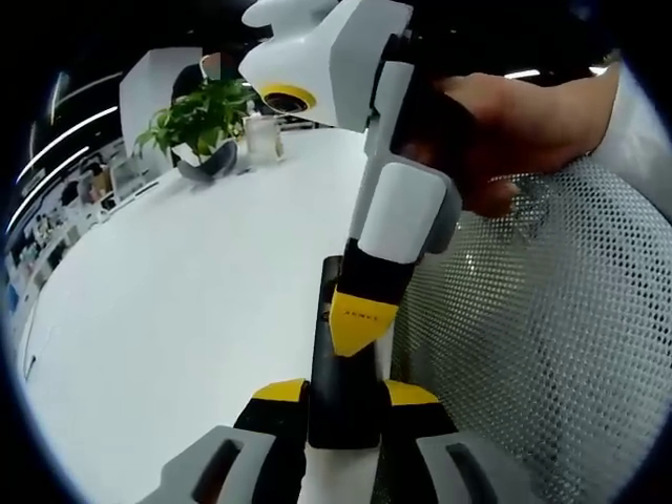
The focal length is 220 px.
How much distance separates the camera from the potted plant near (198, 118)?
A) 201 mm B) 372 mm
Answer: B
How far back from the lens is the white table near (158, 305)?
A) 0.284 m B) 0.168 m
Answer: B
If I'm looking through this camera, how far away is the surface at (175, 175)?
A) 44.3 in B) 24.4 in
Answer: B
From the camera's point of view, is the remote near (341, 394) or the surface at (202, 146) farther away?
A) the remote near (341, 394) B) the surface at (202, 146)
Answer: B
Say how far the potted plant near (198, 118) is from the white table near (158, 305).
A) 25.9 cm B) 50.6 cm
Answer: B
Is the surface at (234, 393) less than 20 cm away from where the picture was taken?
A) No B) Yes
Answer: B
